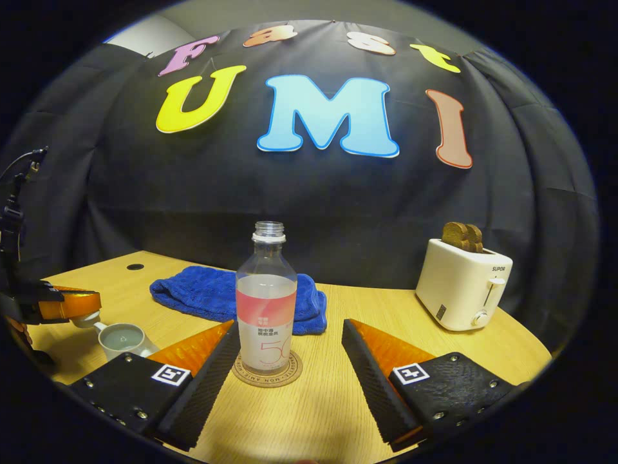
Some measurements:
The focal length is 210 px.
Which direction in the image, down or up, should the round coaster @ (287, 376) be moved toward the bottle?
up
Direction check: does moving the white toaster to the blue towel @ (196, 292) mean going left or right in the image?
left
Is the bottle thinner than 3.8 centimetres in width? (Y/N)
N.
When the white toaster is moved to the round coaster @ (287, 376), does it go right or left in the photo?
left
